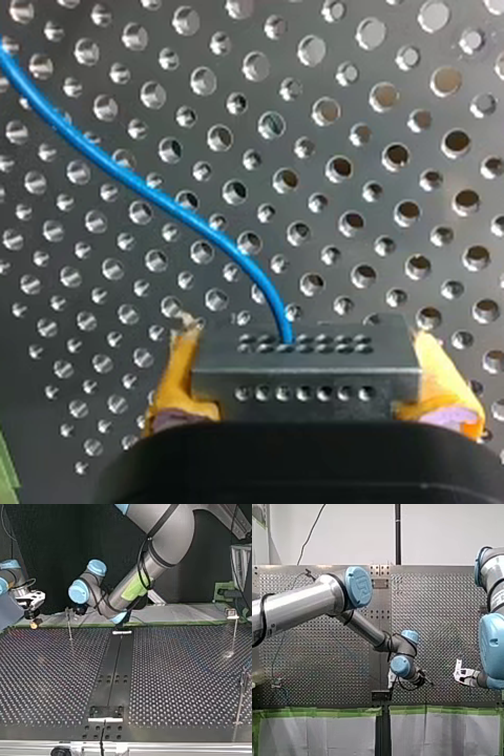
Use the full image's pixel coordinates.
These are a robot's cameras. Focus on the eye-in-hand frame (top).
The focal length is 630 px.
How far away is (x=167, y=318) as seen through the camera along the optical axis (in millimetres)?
260

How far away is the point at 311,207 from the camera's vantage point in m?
0.228

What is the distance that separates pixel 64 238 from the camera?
0.861ft

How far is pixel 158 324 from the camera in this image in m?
0.262

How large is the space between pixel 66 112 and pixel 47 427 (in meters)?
0.145

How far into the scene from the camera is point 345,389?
0.343 ft

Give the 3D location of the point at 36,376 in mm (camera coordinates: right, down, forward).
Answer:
(-96, 56, 290)

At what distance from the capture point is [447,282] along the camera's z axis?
8.83 inches

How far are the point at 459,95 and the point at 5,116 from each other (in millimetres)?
169

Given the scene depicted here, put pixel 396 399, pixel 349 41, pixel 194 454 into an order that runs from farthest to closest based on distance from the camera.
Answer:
1. pixel 349 41
2. pixel 396 399
3. pixel 194 454

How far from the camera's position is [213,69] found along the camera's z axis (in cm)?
22.3

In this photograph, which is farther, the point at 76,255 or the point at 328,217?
the point at 76,255

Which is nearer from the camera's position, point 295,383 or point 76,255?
point 295,383

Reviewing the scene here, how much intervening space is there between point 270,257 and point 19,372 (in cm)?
13.4

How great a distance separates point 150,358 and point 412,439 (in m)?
0.204

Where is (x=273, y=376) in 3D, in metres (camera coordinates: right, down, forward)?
(0.004, 0.021, 0.106)

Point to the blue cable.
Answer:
[116, 170]

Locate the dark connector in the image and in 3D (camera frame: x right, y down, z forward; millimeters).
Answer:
(309, 371), at (10, 20, 105)

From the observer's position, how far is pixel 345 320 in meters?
0.237
